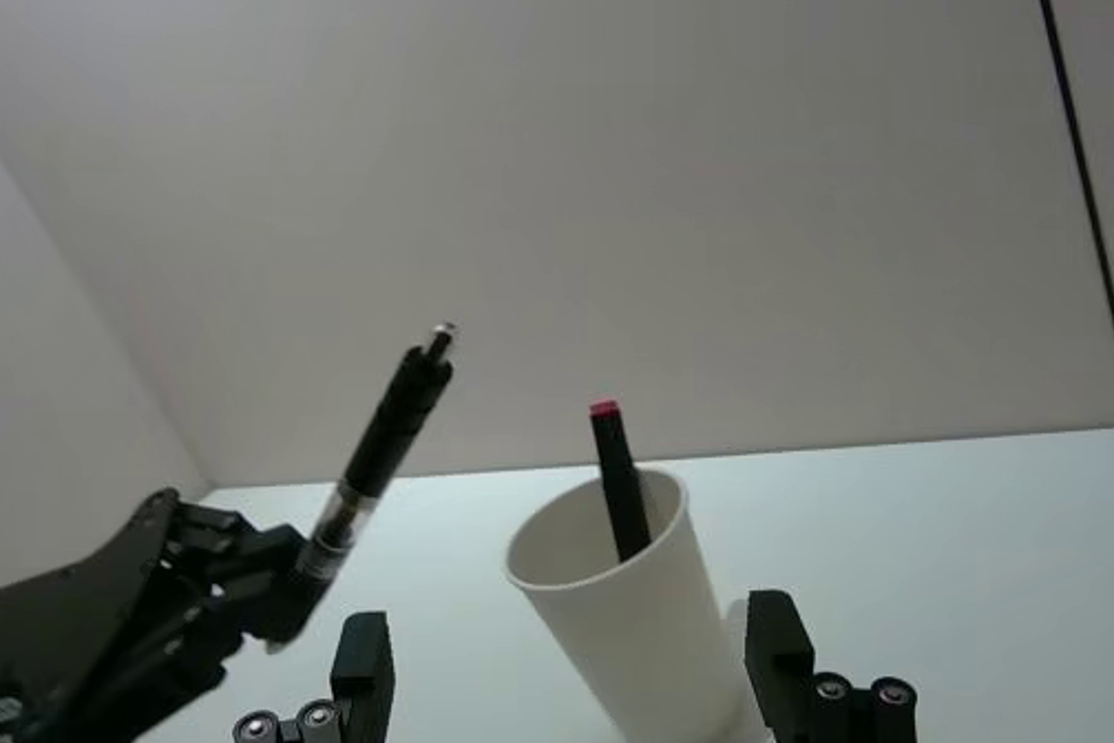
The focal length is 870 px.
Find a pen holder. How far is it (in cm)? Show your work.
Location: (631, 615)
Opposite edges: (573, 665), (714, 592)
Apparent span = sqrt((714 - 573)**2 + (665 - 592)**2) = 159 px
Physical span ~ 7.1 cm
Distance = focal length * physical span / apparent span = 870 * 7.1 / 159 = 38.8 cm
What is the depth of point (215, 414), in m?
0.974
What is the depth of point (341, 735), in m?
0.150
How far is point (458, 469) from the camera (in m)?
0.804
